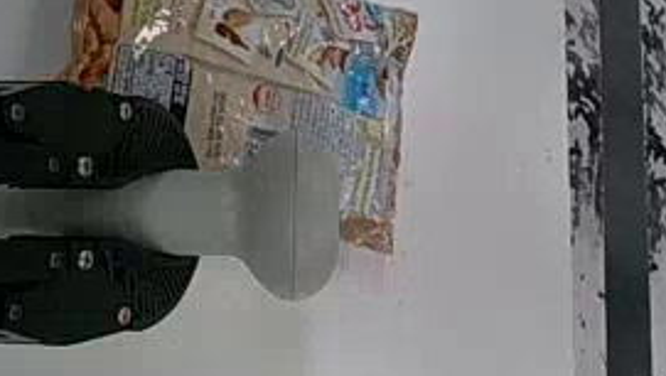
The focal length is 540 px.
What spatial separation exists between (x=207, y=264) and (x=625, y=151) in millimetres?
2147

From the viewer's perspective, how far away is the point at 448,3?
459 mm

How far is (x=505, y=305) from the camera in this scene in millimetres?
445

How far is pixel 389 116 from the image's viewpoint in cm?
34.1

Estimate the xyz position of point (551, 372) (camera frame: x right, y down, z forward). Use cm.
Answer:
(19.8, 16.7, 46.7)

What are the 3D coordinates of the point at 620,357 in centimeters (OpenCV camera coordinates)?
(104.8, 61.8, 186.5)

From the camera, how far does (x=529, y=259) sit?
0.472m

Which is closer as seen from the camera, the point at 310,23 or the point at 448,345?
the point at 310,23

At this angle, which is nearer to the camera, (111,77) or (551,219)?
(111,77)

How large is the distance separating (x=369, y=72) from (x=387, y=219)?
0.094 metres

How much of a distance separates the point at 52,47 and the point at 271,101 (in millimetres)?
114

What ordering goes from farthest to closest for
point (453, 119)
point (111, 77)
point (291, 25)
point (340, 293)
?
point (453, 119) > point (340, 293) > point (291, 25) > point (111, 77)

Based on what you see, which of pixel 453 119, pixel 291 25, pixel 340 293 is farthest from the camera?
pixel 453 119

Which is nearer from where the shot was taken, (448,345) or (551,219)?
(448,345)

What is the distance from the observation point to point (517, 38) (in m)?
0.505

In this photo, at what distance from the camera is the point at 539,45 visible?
523 mm

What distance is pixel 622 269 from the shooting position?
1946 mm

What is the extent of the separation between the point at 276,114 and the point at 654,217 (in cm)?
229.2

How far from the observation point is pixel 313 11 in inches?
12.56

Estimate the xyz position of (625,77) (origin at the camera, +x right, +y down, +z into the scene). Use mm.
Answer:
(1194, -452, 2133)

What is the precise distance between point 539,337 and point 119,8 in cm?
41.5

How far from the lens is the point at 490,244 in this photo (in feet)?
1.462

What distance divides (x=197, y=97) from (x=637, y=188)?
222.6 cm
